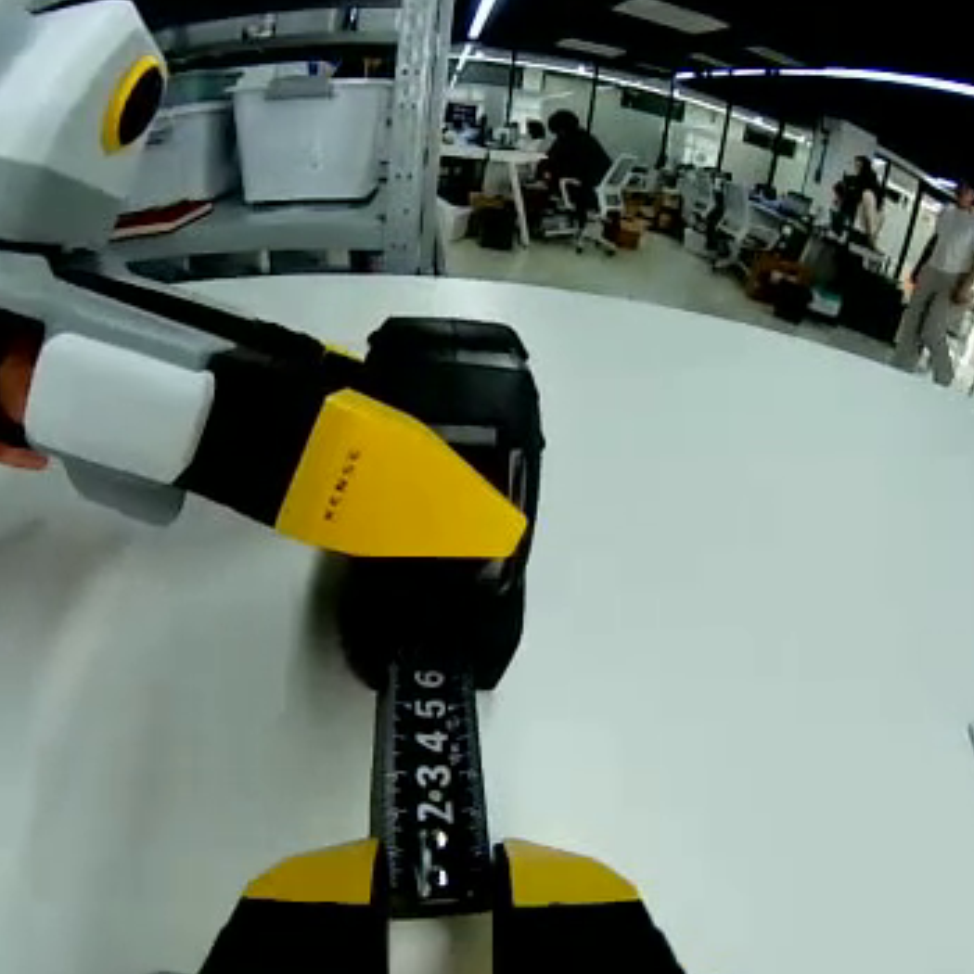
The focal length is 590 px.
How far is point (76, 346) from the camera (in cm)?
8.4
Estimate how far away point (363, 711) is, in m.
0.156
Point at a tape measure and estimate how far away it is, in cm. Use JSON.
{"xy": [427, 802], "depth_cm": 12.0}
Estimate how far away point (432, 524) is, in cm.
11.4
